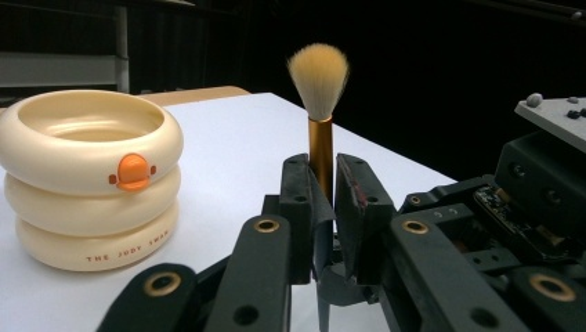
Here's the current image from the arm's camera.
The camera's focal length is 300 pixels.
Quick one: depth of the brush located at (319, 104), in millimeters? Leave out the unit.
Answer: 93
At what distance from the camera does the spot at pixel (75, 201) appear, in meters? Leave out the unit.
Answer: 0.171
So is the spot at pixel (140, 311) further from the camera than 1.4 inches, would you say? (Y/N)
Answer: Y
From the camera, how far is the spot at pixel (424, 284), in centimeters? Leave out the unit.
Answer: 5.4
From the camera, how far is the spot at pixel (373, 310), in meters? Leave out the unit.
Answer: 0.237
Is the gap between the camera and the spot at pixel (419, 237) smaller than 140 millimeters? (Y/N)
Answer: Y
